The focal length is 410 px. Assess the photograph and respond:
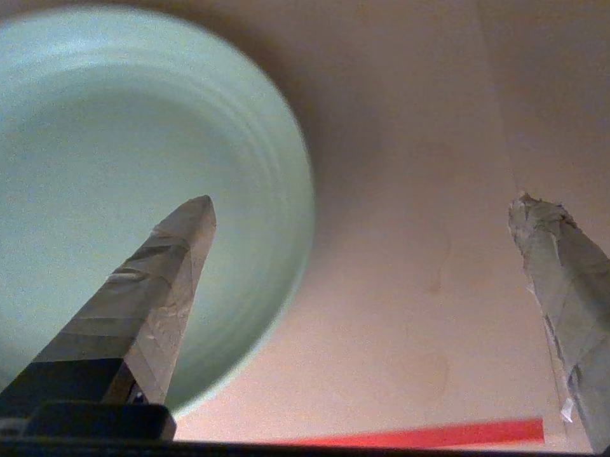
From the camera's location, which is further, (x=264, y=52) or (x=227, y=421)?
(x=264, y=52)

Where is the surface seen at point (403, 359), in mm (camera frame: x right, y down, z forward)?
(47, 63, 191)

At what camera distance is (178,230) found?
10.9 centimetres

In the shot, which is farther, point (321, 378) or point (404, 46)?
point (404, 46)

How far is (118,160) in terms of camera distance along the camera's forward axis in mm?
216

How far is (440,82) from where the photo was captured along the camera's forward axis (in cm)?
23.4

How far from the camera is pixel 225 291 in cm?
19.7

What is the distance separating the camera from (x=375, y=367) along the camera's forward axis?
0.623ft

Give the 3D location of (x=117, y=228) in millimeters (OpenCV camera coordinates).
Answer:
(-92, 0, 208)

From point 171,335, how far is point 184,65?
181mm

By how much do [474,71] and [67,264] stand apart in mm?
244

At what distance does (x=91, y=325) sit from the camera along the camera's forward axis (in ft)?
0.267

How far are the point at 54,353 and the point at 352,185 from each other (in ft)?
0.535

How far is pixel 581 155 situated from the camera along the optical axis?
8.43 inches

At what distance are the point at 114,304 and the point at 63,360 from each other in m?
0.014

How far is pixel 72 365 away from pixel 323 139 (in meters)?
0.175

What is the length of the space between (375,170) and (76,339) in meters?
0.170

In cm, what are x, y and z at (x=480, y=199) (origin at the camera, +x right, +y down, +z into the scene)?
(9.4, -1.5, 21.2)

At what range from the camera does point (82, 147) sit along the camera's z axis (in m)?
0.218

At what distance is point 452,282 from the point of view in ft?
0.656
